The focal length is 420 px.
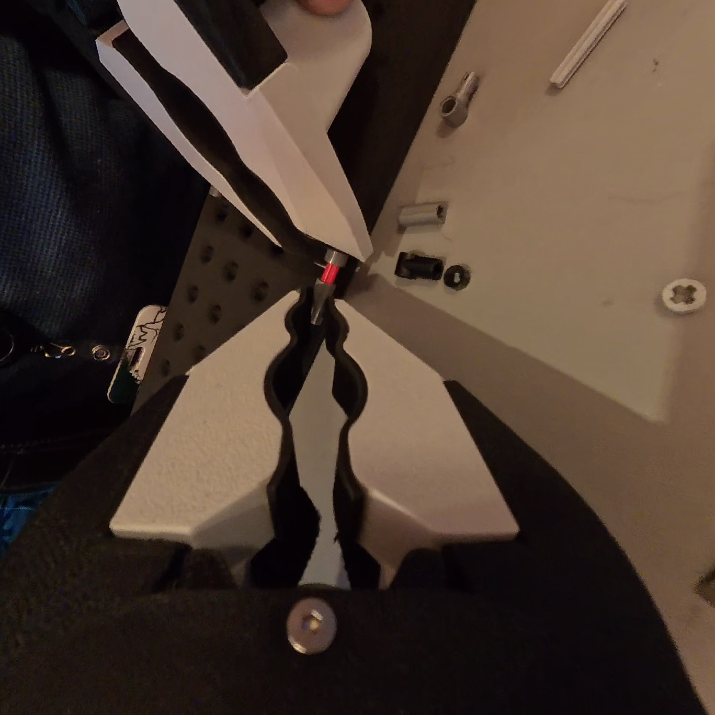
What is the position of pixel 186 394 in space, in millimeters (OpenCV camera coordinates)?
(-36, 7, 86)

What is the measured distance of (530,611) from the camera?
0.194ft

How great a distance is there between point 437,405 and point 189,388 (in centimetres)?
5.2

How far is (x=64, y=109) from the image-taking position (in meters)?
0.18

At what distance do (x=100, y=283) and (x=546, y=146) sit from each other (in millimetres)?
213

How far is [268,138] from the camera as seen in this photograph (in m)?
0.10

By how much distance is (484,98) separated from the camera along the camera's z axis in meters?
0.14

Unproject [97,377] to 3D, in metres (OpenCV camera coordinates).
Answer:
(-0.156, 0.011, 0.237)

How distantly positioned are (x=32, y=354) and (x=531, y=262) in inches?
9.09

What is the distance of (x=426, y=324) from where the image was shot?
145 mm

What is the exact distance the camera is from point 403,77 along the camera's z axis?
14.2 centimetres

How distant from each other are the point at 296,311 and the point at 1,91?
0.568ft

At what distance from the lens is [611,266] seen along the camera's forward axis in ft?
0.37

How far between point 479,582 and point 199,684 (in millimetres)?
37

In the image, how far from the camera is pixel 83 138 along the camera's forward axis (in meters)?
0.19

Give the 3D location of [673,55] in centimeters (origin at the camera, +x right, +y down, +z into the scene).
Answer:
(7.7, -7.5, 10.8)

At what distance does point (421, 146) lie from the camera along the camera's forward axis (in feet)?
0.50
